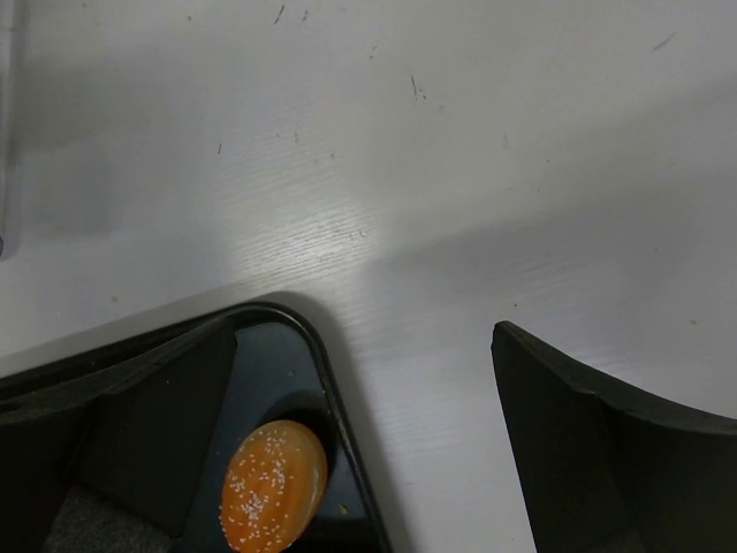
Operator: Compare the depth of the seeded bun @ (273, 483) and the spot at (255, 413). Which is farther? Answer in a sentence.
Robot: That's the spot at (255, 413).
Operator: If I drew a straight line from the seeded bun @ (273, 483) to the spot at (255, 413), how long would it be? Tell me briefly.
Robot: About 53mm apart.
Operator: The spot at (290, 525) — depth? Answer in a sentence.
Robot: I'd say 240mm.
